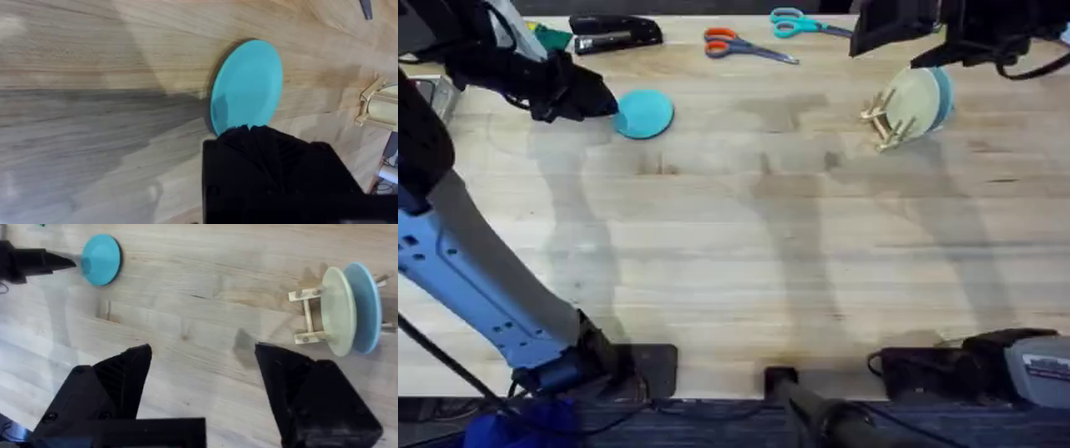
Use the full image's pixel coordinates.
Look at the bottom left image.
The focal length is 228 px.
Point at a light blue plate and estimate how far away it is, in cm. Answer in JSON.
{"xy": [367, 305], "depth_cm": 24.7}
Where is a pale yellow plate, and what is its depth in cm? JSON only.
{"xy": [336, 311], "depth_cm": 29.0}
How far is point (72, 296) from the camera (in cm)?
56.0
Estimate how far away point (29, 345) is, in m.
0.63
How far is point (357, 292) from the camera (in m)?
0.27
